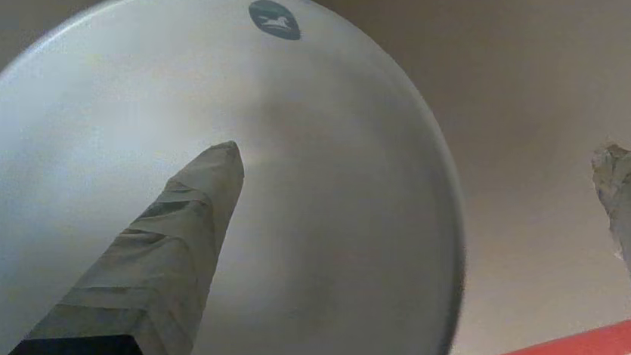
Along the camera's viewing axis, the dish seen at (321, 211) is 16 centimetres out.
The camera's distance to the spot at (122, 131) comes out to 15 centimetres.
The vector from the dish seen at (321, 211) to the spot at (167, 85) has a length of 6 centimetres.
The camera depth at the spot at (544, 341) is 14 centimetres.
